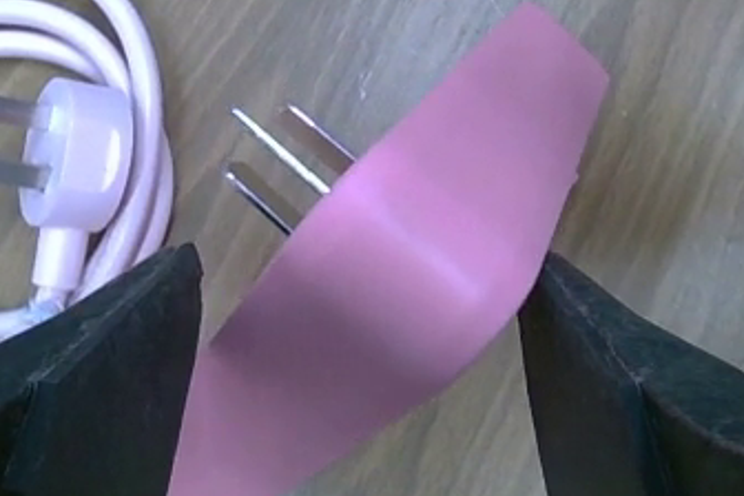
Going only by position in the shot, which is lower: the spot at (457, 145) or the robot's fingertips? the robot's fingertips
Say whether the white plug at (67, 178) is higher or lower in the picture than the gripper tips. higher
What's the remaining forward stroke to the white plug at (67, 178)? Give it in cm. 4
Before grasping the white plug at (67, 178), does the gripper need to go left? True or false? true
